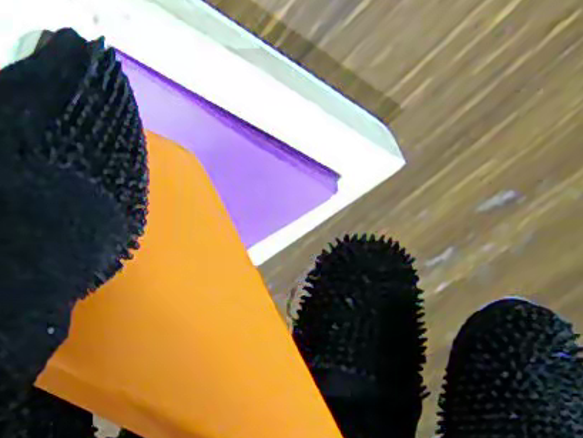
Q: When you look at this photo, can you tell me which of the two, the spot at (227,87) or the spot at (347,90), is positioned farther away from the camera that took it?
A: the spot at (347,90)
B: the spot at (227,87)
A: A: the spot at (347,90)
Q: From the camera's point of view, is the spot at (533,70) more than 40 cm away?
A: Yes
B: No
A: B: No
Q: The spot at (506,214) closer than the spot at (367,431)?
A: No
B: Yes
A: A: No
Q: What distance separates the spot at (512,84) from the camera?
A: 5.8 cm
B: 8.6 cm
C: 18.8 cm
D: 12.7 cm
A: C: 18.8 cm
